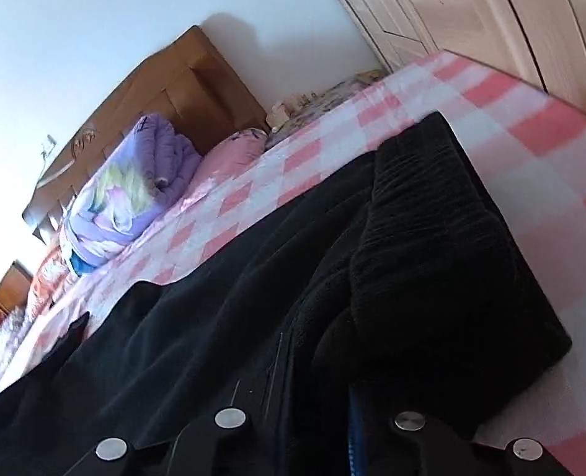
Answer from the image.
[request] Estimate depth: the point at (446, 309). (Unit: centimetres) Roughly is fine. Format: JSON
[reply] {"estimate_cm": 10}
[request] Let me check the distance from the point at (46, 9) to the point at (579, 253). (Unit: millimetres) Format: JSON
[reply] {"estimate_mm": 2459}
